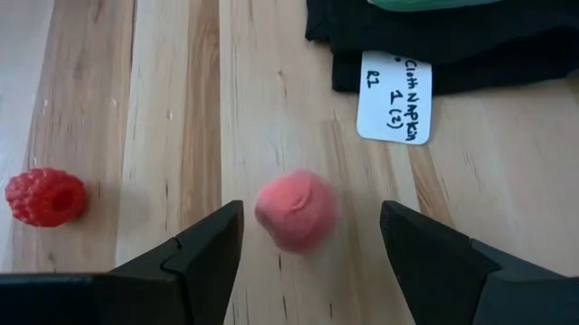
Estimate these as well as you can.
Q: Turning the photo upside down by spinning it 180 degrees, on which side would the red raspberry appear, left or right?
(A) right (B) left
A: (A)
Q: Which way should the red raspberry slide to reach the farther side edge of the photo, left or right?
(A) left (B) right
A: (B)
